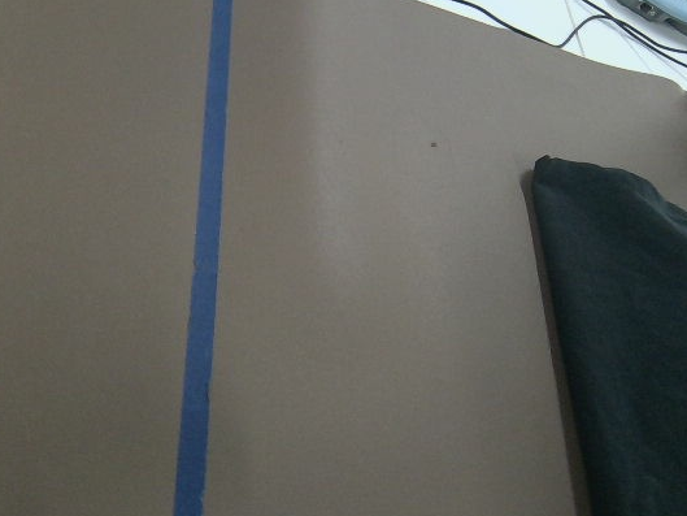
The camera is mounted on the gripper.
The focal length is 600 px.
The spot at pixel (440, 328) is how far from the camera? A rough figure will do.
Answer:
Somewhere near 28 cm.
The spot at pixel (109, 399) is how far from the camera? A rough figure will do.
Answer:
Somewhere near 21 cm.
The spot at pixel (75, 426) is how far from the camera? A rough figure will do.
Answer:
Somewhere near 20 cm.
The spot at pixel (104, 200) is how far from the camera? A rough figure will do.
Answer:
Somewhere near 24 cm.
The spot at pixel (274, 376) is how far from the camera? A rough figure will do.
Answer:
Somewhere near 23 cm.
The spot at pixel (460, 277) is how far from the camera? A rough figure will do.
Answer:
Somewhere near 30 cm.
